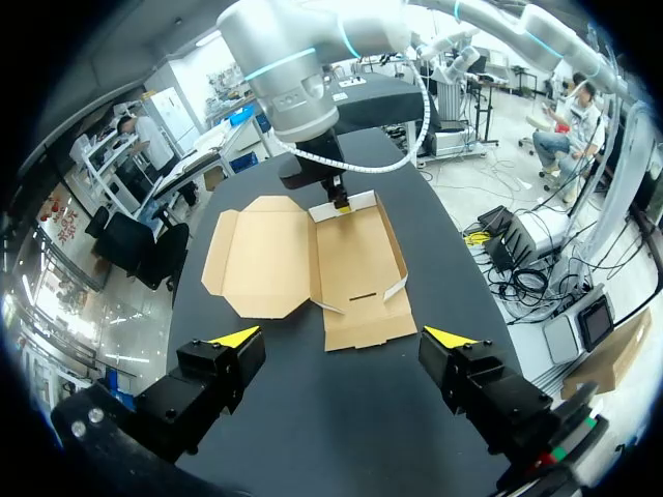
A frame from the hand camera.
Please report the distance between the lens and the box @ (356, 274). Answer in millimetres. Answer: approximately 380 millimetres
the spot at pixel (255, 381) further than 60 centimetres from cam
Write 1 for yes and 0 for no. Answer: 0
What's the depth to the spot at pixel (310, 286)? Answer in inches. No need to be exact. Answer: approximately 14 inches
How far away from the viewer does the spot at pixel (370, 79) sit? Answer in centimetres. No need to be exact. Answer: approximately 133 centimetres
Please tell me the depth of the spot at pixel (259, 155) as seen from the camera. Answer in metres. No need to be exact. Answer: approximately 2.69 metres
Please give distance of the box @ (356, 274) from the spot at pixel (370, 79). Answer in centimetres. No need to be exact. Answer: approximately 176 centimetres
